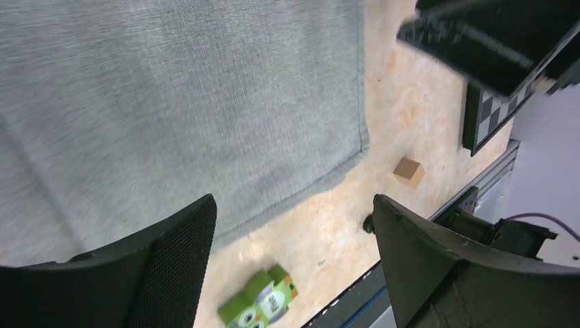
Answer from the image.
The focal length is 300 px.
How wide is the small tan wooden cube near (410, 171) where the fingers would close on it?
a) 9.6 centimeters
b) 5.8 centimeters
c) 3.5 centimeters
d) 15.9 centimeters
c)
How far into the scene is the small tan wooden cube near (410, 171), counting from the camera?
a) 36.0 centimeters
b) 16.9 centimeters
a)
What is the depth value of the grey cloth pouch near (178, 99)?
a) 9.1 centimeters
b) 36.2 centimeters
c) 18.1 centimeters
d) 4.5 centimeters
c)
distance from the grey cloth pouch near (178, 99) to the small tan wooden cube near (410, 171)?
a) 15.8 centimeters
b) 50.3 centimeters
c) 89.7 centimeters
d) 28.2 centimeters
d)
